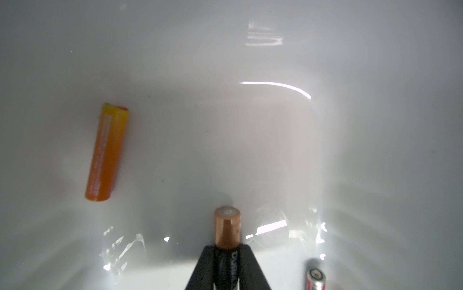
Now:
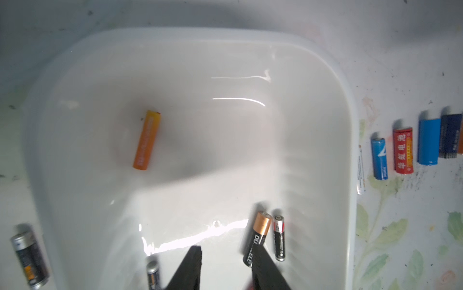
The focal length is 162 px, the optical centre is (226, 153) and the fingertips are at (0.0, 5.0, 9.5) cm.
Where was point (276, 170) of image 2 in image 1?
[320, 202]
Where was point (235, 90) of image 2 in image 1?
[255, 69]
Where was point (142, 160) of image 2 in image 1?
[97, 186]
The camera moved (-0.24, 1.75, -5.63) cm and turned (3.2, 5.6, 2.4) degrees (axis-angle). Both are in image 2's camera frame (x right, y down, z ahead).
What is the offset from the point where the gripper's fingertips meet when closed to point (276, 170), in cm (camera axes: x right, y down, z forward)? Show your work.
In image 1: (320, 202)
Lens distortion: small
With the camera's turn undone = (320, 202) rotated by (-3.2, -5.6, -2.4) degrees = (303, 206)
Disparity in y = 206 - 170 = 36 px
Pixels from centre = 206 - 153 = 53 px
Depth = (focal length * move down - pixels from centre * move ahead) / disparity = (162 * 1.75 - 53 * (-5.63)) / 36 = (283.5 - (-298.39)) / 36 = 581.89 / 36 = 16.2 cm
Right of the camera ≈ 5.0 cm
Down from the camera ≈ 1.5 cm
From the fingertips = (right, down, depth) - fingertips = (5.0, 1.5, 16.2) - (0.0, 5.0, 9.5) = (5.0, -3.5, 6.7) cm
Would the fingertips close on that exact spot? no
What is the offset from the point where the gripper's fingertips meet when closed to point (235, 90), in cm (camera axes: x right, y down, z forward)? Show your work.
In image 1: (255, 69)
Lens distortion: small
With the camera's turn undone = (255, 69) rotated by (-3.2, -5.6, -2.4) degrees = (235, 80)
Disparity in y = 80 - 90 = -10 px
Pixels from centre = 80 - 153 = -73 px
Depth = (focal length * move down - pixels from centre * move ahead) / disparity = (162 * 1.75 - (-73) * (-5.63)) / (-10) = (283.5 - 410.99) / (-10) = -127.49 / (-10) = 12.7 cm
Right of the camera ≈ 0.7 cm
Down from the camera ≈ -4.6 cm
From the fingertips = (right, down, depth) - fingertips = (0.7, -4.6, 12.7) - (0.0, 5.0, 9.5) = (0.7, -9.6, 3.2) cm
Would the fingertips close on that exact spot? no
